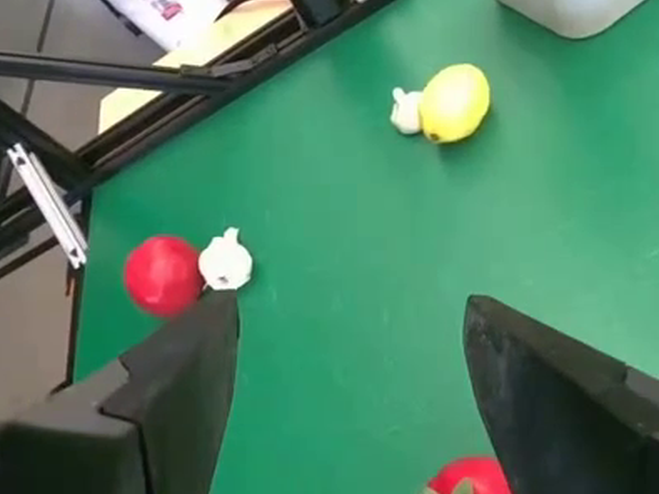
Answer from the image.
Which way should the camera pan to push the lemon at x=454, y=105 out of the frame as quickly as possible: right or left?
left
Which way should the lemon slide to get farther from the centre of the photo, left or right?
right
